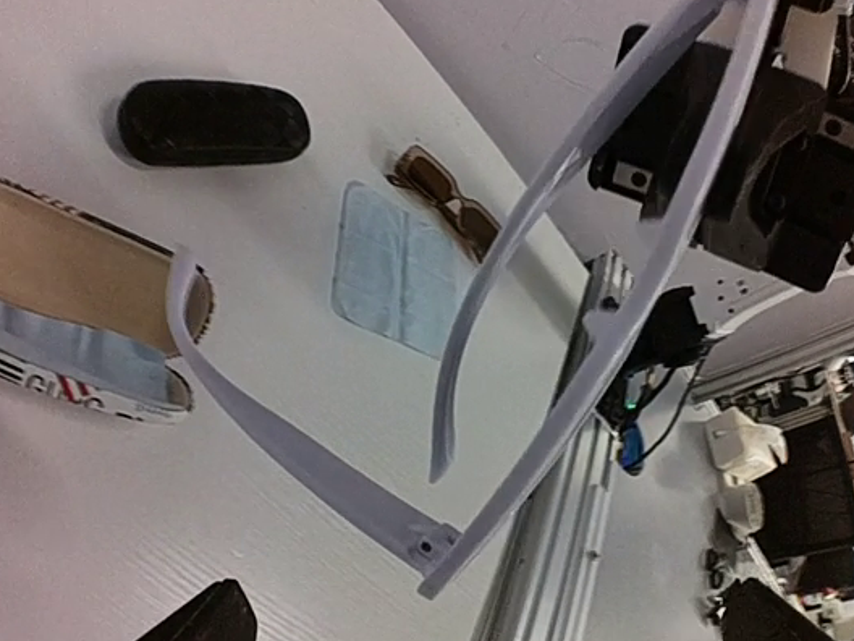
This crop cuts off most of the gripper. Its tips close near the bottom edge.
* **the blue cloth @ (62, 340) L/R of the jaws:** left
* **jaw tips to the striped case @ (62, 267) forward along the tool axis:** 16.0 cm
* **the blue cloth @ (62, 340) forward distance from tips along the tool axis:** 14.5 cm
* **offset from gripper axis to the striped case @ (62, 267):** left by 22.1 cm; up by 2.3 cm
